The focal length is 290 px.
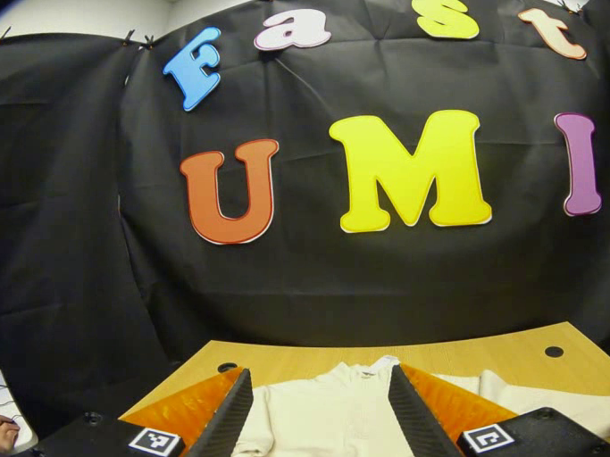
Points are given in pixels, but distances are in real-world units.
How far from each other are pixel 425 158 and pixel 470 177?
0.111 m

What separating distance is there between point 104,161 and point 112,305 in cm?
55.2

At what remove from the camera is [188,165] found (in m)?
0.773

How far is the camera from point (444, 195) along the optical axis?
56.5 cm

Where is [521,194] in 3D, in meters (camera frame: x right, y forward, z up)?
(0.488, 0.514, 0.104)

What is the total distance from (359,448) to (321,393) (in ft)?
0.612

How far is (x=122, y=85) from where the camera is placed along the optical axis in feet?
2.542

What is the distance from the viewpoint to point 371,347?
0.660 m

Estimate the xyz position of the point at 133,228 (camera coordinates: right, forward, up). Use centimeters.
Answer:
(-56.7, 82.5, 1.2)

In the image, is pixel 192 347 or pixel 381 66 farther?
pixel 192 347

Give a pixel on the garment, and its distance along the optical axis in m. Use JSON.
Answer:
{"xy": [326, 452], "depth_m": 0.310}

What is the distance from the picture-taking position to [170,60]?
2.469 feet

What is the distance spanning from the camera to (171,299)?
0.854m

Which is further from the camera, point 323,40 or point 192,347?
point 192,347

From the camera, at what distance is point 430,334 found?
0.615 meters

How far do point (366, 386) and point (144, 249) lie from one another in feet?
2.617

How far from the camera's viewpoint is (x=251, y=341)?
0.768 m
